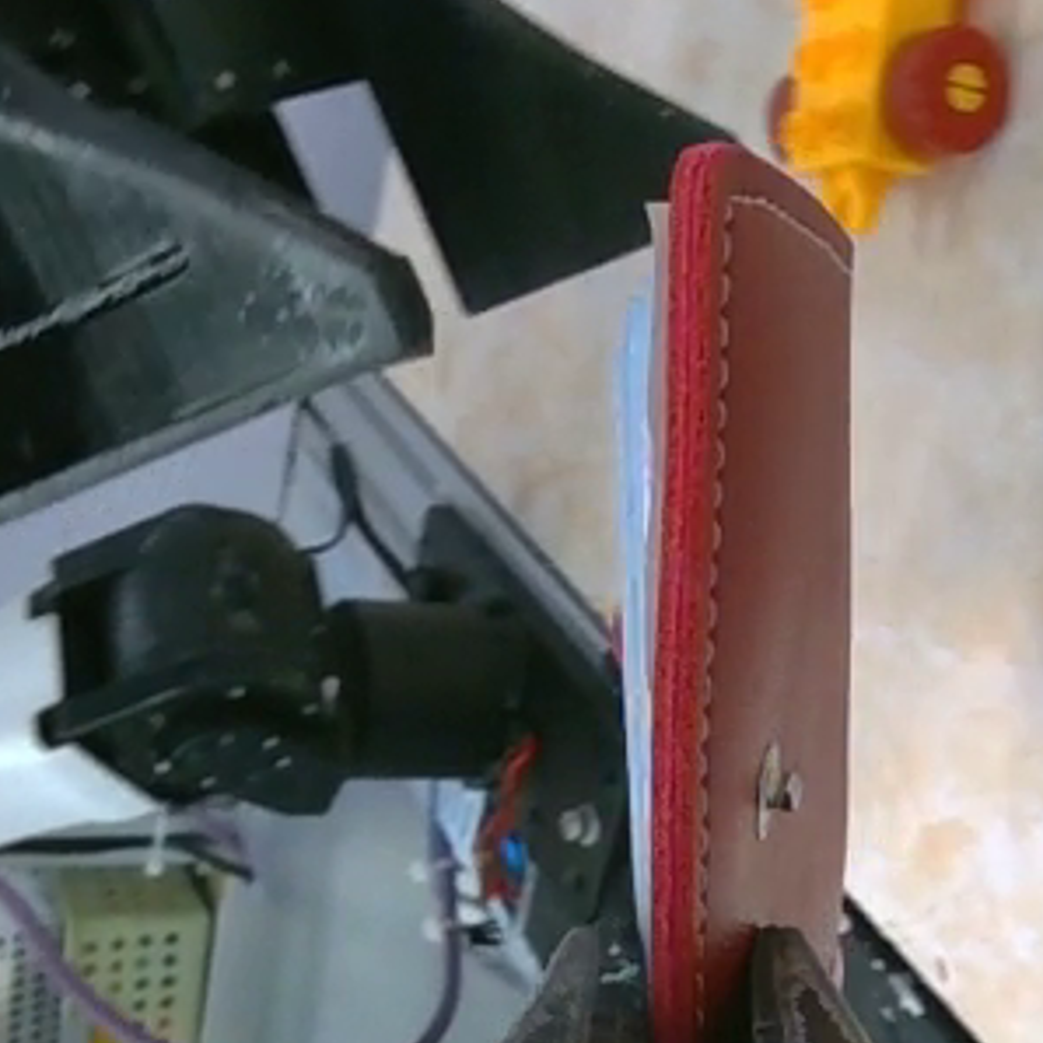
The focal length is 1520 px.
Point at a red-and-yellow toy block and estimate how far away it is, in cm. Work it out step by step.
Location: (887, 103)
Endpoints: (792, 63), (1006, 63)
Span in pixels = 1006 - 792 = 214 px
Real span ≈ 4.9 cm
Distance = focal length × real span / span in pixels = 1520 × 4.9 / 214 = 34.8 cm
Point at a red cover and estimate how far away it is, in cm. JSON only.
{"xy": [764, 852], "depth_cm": 13.0}
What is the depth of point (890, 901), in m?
0.373
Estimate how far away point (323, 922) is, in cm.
74.0
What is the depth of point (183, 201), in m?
0.206
